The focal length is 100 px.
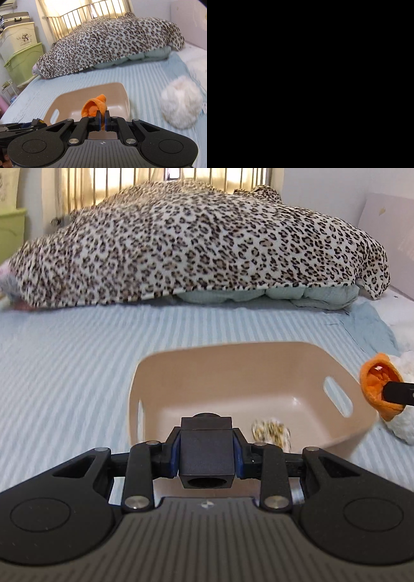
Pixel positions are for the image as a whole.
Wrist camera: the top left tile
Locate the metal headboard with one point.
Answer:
[90,14]

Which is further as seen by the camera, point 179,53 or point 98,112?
point 179,53

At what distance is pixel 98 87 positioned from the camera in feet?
1.244

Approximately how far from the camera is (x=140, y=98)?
406mm

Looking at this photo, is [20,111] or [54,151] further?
[20,111]

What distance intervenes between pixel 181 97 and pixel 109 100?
28.0 cm

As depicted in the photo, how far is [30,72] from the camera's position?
1.064 metres

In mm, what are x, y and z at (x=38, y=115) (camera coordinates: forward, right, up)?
(480, -392, -148)

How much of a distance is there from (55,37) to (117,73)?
152.6 centimetres

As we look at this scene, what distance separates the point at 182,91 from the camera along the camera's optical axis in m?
0.238

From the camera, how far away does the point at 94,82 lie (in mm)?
629

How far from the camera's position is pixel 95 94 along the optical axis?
396 millimetres

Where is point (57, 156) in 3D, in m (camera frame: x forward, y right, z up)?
(0.041, -0.025, -0.037)

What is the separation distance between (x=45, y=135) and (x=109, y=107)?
36.6cm

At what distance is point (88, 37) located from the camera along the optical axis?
25.80 inches

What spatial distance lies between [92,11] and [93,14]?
0.072m

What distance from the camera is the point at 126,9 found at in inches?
43.70

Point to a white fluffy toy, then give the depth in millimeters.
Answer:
[181, 103], 216 millimeters

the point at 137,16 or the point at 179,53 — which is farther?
the point at 137,16
